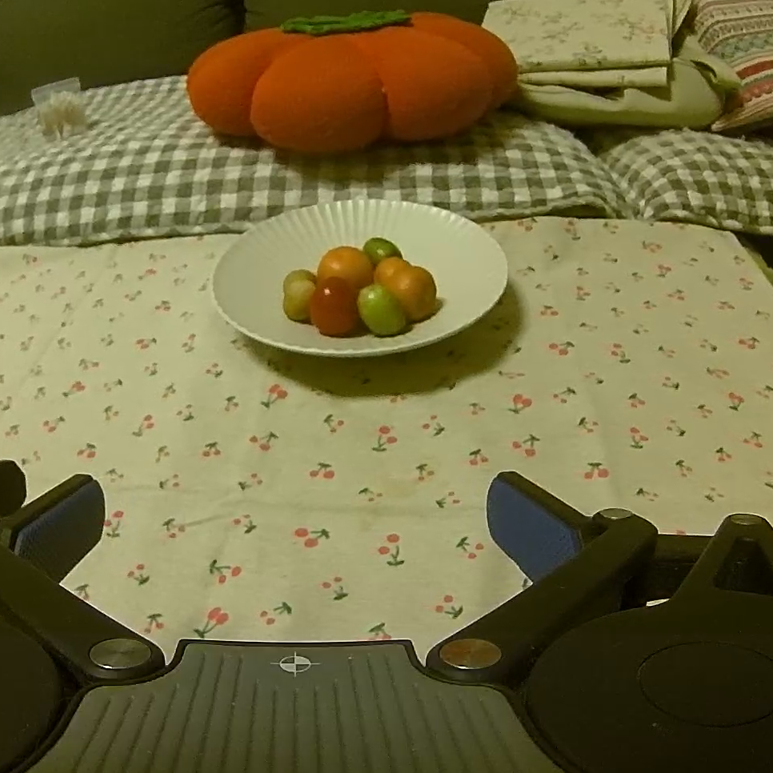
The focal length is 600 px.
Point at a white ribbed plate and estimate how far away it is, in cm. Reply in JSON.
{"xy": [473, 263], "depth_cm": 42.7}
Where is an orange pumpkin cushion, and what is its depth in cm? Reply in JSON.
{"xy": [353, 83], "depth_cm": 51.1}
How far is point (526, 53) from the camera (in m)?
0.665
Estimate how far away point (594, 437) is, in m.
0.315
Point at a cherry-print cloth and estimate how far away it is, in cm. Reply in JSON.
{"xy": [617, 391], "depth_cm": 34.0}
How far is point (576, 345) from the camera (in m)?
0.382
